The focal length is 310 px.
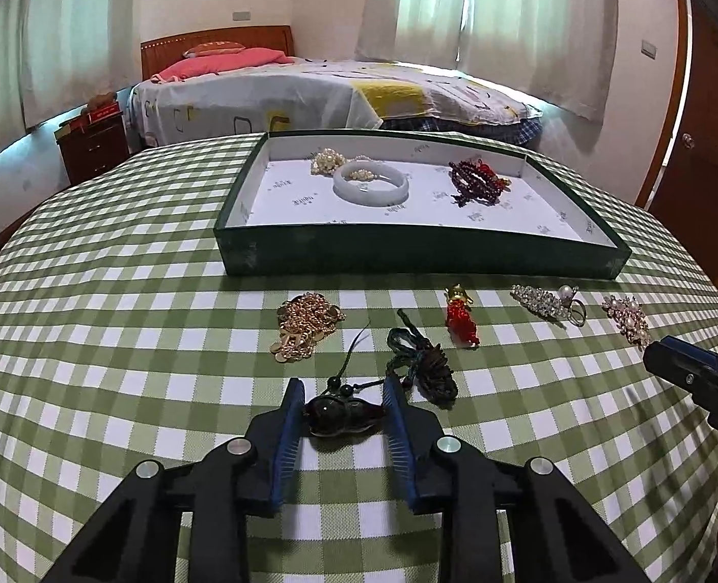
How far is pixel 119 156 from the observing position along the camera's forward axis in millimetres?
1410

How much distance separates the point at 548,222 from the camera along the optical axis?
0.920ft

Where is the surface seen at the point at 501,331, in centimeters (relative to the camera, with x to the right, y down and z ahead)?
(8.3, 2.2, 16.7)

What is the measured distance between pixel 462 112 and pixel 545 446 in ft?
3.071

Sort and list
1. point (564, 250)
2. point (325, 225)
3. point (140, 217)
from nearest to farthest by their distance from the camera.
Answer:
point (325, 225) < point (564, 250) < point (140, 217)

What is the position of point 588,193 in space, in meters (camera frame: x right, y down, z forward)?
(0.390, -0.173, 0.406)

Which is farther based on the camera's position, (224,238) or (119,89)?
(119,89)

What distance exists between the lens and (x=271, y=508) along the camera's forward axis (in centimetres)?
5.8

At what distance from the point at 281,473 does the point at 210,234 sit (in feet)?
0.643

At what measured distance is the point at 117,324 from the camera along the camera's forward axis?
0.480 feet

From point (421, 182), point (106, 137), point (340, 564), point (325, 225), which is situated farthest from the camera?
point (106, 137)

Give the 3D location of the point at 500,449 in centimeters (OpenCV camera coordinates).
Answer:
(6.4, 6.9, 11.6)

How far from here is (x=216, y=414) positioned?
0.389 ft

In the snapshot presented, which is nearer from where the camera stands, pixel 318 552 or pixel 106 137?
pixel 318 552

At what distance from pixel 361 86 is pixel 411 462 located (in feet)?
2.053

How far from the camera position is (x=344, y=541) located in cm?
8.6

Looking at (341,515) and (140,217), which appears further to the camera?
(140,217)

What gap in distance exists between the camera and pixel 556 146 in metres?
1.378

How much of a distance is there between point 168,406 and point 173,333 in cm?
4.4

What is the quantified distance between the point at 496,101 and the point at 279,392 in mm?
1479

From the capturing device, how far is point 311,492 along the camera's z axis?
0.100m

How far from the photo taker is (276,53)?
66.85 inches

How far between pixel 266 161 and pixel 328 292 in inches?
8.19
